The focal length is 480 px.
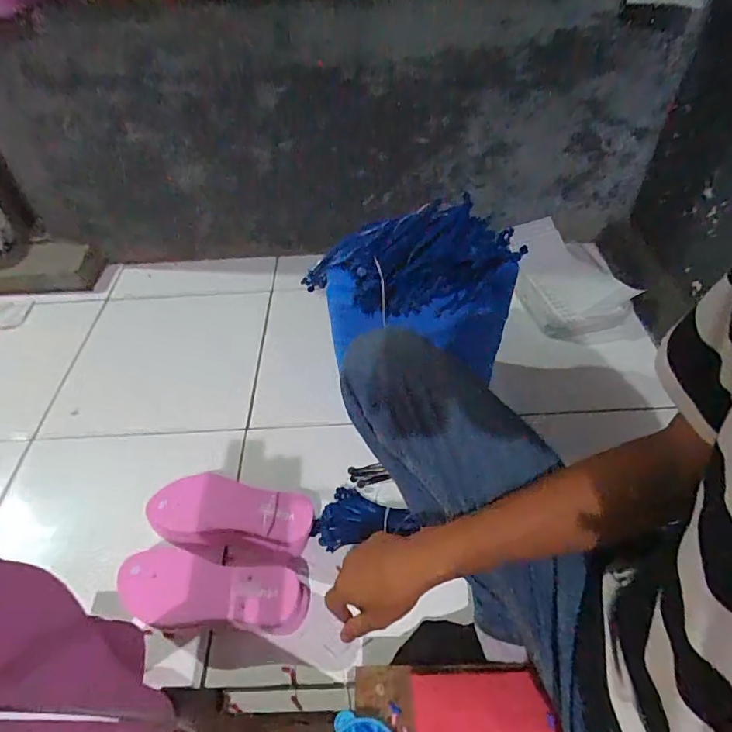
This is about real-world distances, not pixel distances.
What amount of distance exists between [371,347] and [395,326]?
0.05 m

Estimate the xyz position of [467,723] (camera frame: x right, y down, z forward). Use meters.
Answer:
(0.104, 0.363, 0.490)

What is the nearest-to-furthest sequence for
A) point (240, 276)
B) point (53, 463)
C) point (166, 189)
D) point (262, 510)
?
point (262, 510), point (53, 463), point (166, 189), point (240, 276)

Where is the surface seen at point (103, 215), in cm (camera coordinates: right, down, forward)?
(-61.6, -35.2, 113.1)

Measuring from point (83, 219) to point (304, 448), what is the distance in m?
0.81

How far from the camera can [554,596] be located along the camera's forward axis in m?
0.44

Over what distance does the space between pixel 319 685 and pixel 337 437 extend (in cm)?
37.1

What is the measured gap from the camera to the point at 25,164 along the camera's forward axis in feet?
3.36

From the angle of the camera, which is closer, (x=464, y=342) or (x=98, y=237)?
(x=464, y=342)

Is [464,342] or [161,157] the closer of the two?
[464,342]

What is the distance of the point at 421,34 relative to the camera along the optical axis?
0.39 meters

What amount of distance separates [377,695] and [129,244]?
1.12 meters

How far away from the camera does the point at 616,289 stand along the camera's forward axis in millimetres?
982

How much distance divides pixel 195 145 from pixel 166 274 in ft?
1.38

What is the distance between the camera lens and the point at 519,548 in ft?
1.39

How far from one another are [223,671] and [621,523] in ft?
1.71

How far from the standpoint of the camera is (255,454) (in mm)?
857

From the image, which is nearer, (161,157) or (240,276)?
(161,157)

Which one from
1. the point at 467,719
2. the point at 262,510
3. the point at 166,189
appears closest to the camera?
the point at 467,719

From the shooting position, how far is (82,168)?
1.01 meters

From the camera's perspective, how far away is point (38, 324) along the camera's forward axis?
1.09 m

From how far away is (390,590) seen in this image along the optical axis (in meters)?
0.45

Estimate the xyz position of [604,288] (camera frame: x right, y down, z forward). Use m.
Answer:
(0.490, -0.160, 0.991)
